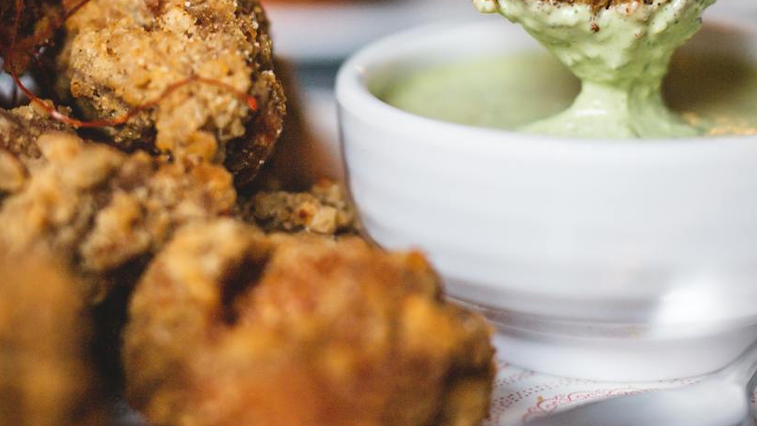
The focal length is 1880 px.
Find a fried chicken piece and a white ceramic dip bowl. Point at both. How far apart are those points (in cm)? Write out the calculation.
Fried chicken piece: at (304, 350), depth ~ 23.6 cm
White ceramic dip bowl: at (628, 208), depth ~ 26.2 cm
Offset in the image plane ~ 4.6 cm
Depth offset = 26.2 - 23.6 = 2.6 cm
Straight-line distance = sqrt(offset in the image plane**2 + depth offset**2) = sqrt(4.6**2 + 2.6**2) = 5.3 cm
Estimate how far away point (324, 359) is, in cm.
23.6
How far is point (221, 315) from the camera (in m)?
0.245
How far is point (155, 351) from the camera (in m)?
0.245
